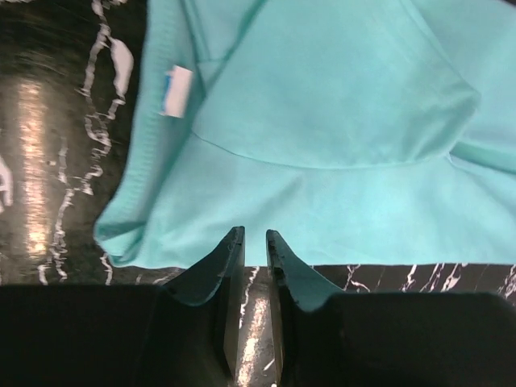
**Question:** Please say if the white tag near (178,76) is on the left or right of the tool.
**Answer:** left

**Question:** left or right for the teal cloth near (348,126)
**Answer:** right

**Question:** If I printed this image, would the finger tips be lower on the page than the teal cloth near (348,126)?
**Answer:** yes

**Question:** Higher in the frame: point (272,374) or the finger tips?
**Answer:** the finger tips

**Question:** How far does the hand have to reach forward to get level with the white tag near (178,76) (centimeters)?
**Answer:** 6.8 cm

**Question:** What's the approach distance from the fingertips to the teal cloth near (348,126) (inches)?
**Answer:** 3.3 in

